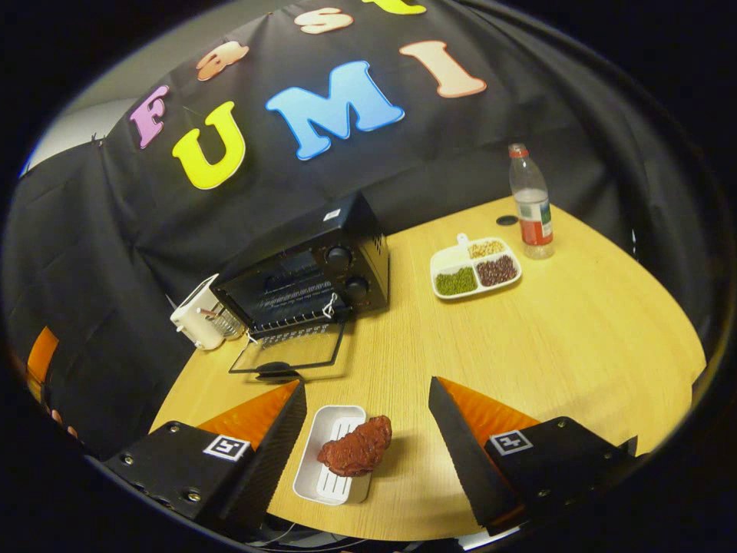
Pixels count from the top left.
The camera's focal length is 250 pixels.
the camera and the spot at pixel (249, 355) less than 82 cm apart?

yes

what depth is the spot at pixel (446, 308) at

38.2 cm

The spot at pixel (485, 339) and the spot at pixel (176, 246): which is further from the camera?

the spot at pixel (176, 246)

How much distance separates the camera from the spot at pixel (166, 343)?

95.7 cm

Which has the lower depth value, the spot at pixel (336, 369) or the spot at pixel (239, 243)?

the spot at pixel (336, 369)

